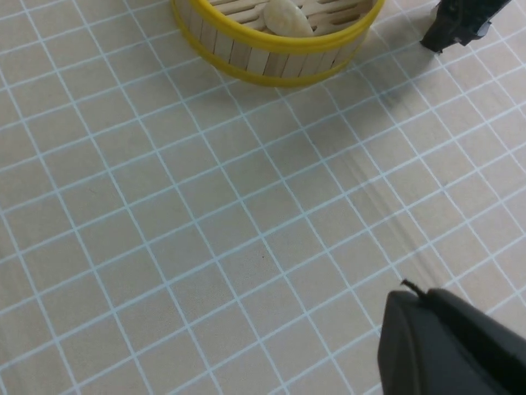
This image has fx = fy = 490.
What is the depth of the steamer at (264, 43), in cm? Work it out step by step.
True size ≈ 17.8 cm
Edges: (189, 43), (361, 43)
Size in pixels = 361 − 189 = 172 px
Distance from the camera = focal length × true size ÷ size in pixels = 490 × 17.8 ÷ 172 = 50.7 cm
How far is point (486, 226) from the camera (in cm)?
50.5
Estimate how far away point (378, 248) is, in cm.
47.4
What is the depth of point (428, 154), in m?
0.527
